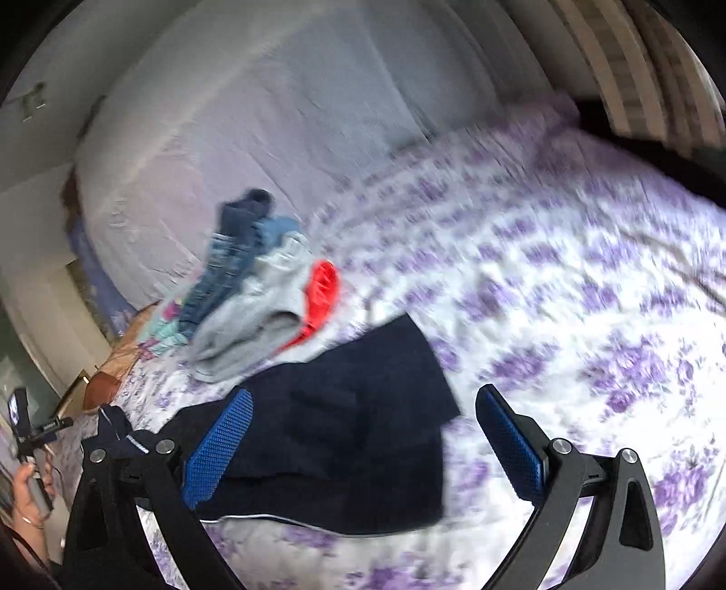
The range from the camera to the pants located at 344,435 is 7.4 inches.
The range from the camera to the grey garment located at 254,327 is 13.7 inches.
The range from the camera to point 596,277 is 7.7 inches.
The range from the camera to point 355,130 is 24.6 inches.
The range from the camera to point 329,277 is 17.3 inches.
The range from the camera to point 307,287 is 15.2 inches.
